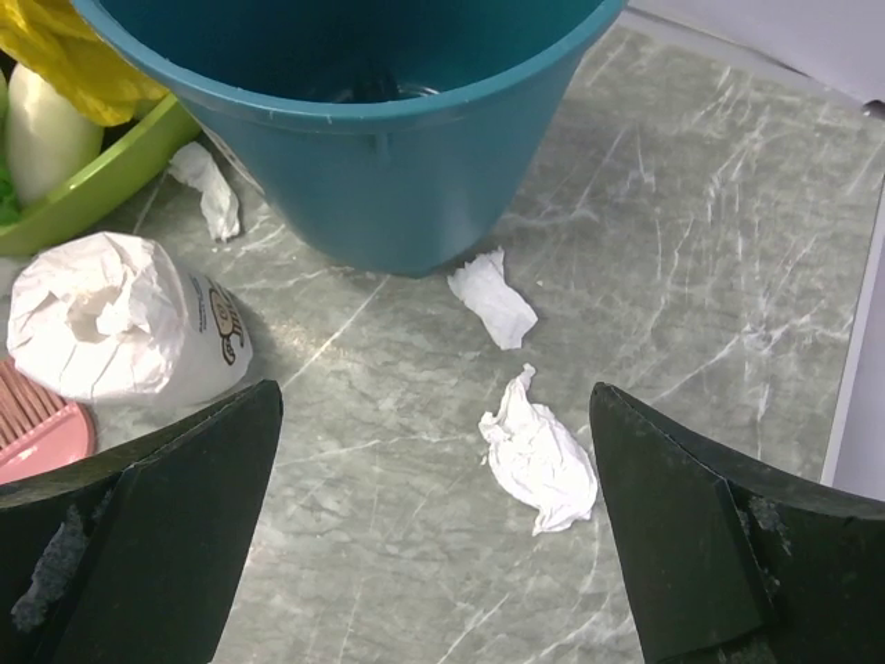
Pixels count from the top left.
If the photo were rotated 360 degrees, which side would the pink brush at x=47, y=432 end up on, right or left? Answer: Left
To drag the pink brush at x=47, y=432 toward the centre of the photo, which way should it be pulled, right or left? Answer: Right
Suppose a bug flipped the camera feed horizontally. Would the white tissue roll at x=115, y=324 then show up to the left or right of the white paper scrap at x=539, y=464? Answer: Right
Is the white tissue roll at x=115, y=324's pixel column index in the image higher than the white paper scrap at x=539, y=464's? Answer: No
